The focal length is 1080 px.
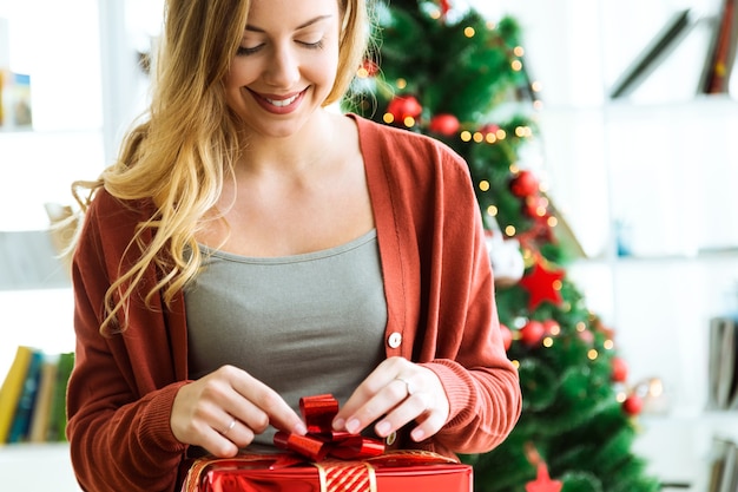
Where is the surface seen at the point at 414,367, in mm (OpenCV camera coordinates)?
(49, 132, 1169)

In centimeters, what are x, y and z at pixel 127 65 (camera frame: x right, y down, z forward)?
(-71, -53, 316)

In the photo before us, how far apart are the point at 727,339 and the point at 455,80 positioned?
1300 millimetres

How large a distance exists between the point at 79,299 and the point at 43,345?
1852 millimetres

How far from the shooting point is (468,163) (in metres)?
2.47

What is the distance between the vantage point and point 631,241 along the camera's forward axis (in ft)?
10.8

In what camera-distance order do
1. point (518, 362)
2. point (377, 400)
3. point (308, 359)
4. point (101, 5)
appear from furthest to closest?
point (101, 5) > point (518, 362) > point (308, 359) > point (377, 400)

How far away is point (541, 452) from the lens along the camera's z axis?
8.45 feet

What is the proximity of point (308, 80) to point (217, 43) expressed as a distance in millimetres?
119

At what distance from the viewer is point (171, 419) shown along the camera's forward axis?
1184 mm

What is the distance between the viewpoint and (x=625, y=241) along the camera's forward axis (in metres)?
3.28

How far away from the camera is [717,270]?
3.33 meters

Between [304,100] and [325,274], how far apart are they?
217 millimetres

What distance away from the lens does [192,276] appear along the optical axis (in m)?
1.34

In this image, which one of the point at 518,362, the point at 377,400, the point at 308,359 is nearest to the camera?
the point at 377,400

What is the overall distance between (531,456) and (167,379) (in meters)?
1.36

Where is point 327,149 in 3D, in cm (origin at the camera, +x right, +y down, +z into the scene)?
(-6, -13, 146)

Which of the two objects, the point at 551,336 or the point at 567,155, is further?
the point at 567,155

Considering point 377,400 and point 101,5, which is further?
point 101,5

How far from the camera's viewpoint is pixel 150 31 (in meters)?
3.19

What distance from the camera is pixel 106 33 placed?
10.3 ft

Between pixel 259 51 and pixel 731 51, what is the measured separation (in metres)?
2.27

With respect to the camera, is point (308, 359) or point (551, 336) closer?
point (308, 359)
